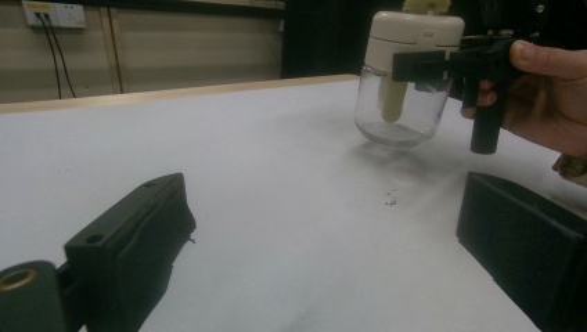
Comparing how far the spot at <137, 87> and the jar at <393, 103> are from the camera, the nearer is the jar at <393, 103>.
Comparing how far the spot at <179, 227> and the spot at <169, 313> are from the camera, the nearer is the spot at <179, 227>.
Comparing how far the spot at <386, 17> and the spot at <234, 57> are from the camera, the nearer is the spot at <386, 17>.
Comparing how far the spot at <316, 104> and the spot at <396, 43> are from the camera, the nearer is the spot at <396, 43>.
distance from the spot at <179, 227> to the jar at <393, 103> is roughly 24 centimeters
